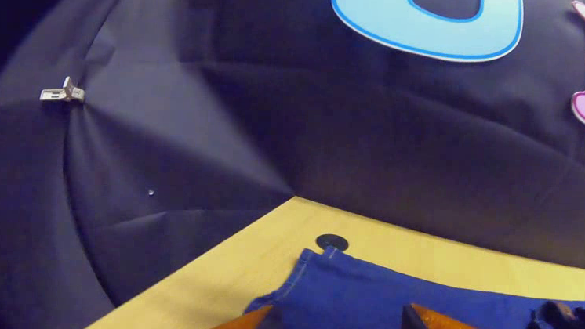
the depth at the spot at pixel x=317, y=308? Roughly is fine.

9 inches

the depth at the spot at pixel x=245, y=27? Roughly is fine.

15 inches

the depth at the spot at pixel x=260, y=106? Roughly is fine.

18 inches

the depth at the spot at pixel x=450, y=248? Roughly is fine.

15 inches

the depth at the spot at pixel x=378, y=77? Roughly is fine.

13 inches

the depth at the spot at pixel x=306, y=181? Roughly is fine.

20 inches

